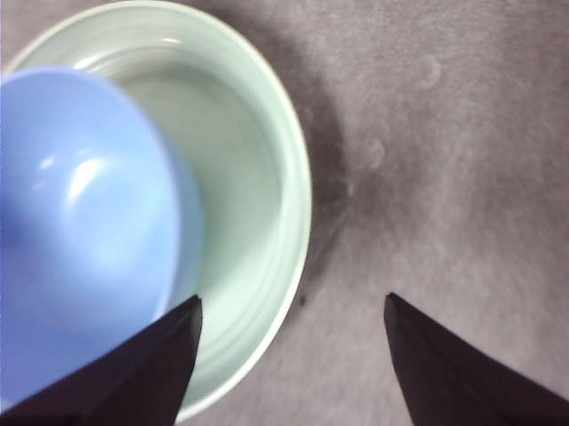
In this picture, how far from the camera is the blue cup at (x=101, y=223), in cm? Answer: around 21.7 cm
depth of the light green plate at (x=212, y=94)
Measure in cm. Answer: around 20.7 cm
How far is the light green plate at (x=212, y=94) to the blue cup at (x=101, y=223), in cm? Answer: around 9.1 cm
